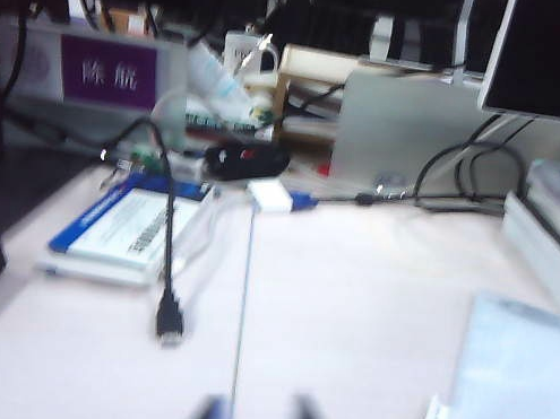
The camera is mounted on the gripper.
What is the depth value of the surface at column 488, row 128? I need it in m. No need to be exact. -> 0.64
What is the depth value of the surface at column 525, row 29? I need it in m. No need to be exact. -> 0.45
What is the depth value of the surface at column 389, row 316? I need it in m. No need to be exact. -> 0.46
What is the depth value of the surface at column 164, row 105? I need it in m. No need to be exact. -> 0.65
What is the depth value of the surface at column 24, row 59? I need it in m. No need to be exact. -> 0.62
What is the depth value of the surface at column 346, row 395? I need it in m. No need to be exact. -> 0.37
